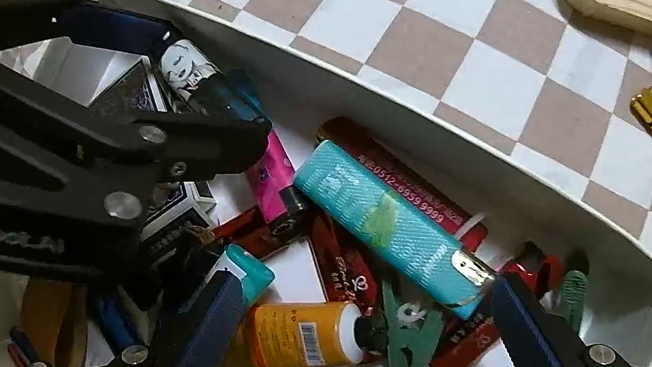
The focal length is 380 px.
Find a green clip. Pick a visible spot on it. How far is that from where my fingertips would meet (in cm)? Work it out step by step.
Where the fingertips would meet: at (372, 280), depth ~ 12.9 cm
Green clip: at (409, 338), depth ~ 15.4 cm
Ahead = object depth - fingertip depth = 15.4 - 12.9 = 2.5 cm
Right of the fingertips ~ 1.6 cm
Down from the fingertips ~ 3.4 cm
Distance = sqrt(ahead**2 + right**2 + down**2) = sqrt(2.5**2 + 1.6**2 + 3.4**2) = 4.5 cm
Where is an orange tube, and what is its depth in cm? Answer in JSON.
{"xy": [297, 338], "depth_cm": 14.7}
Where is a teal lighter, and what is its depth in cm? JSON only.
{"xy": [390, 230], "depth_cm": 15.4}
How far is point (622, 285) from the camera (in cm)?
15.5
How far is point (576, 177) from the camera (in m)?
0.180
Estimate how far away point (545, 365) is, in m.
0.073
